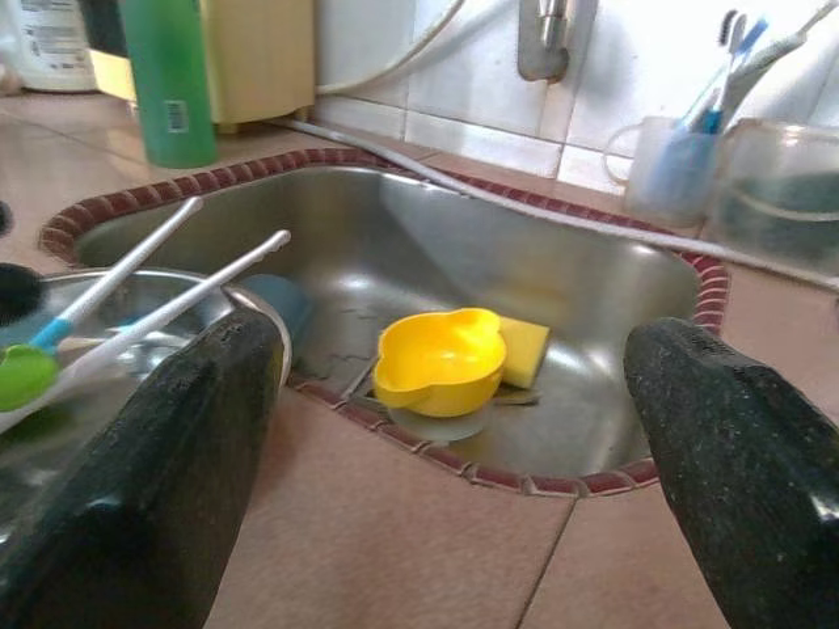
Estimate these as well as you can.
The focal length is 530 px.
<question>I need the 3D location of the yellow sponge in the camera's coordinate frame (x forward, y left, z up). What is it in centimeters?</question>
<answer>(51.1, -10.5, -3.3)</answer>
